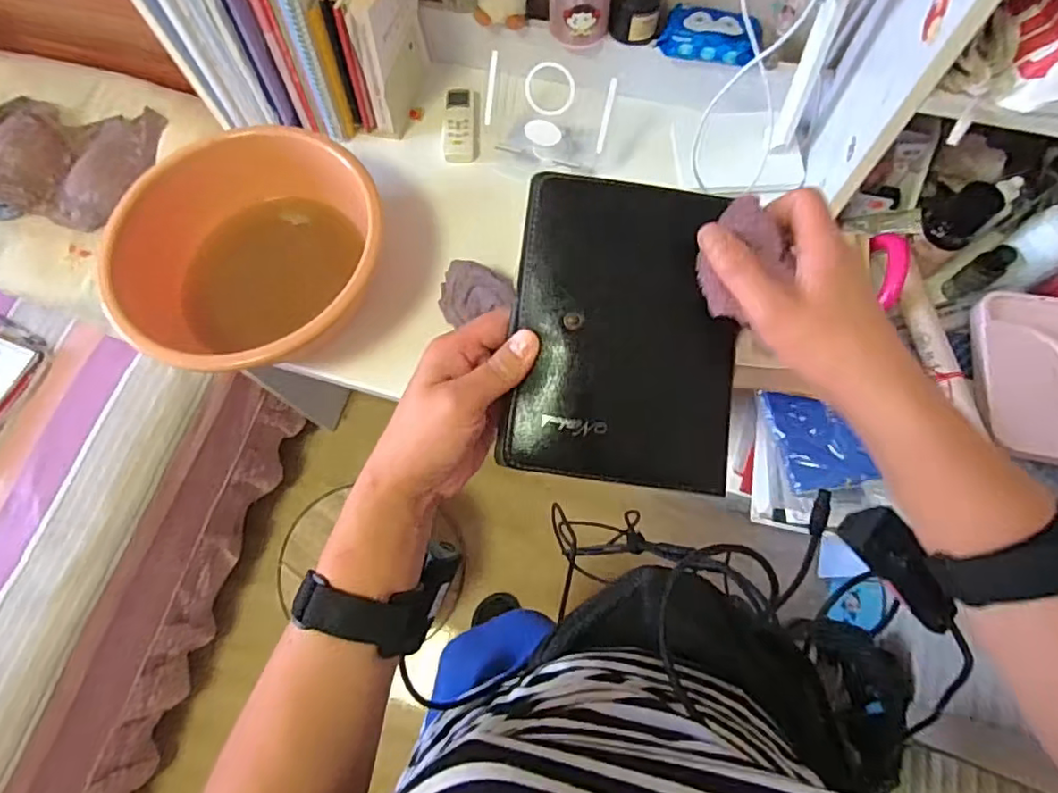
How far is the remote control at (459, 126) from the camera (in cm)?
86.3
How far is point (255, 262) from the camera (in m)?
0.660
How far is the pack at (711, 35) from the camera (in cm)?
76.2
